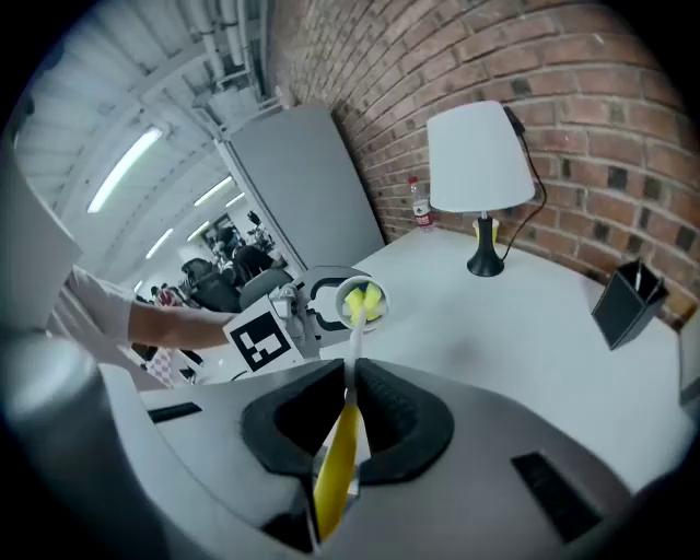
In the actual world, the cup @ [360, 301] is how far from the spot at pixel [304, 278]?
8.2 centimeters
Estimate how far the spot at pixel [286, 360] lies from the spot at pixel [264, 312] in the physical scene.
6.0 centimeters
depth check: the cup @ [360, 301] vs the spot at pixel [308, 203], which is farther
The spot at pixel [308, 203]
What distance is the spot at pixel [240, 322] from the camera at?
15.7 centimeters
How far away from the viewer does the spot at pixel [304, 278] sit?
22.0 centimeters
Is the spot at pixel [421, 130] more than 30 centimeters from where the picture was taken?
Yep
